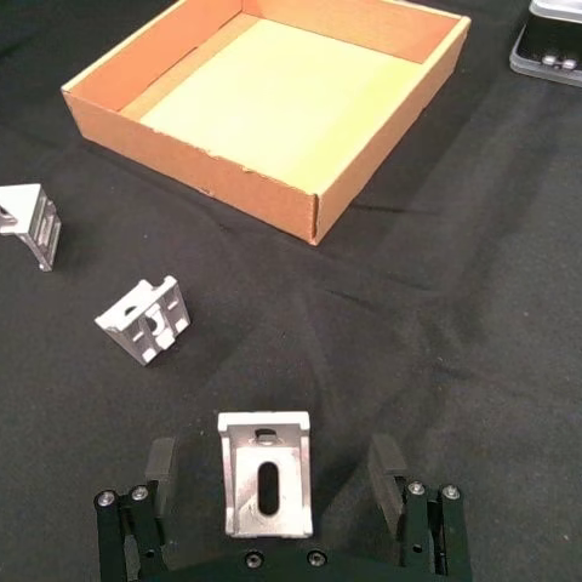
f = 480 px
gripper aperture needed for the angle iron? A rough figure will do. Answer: Roughly 34 mm.
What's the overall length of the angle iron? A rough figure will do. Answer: Around 51 mm long.
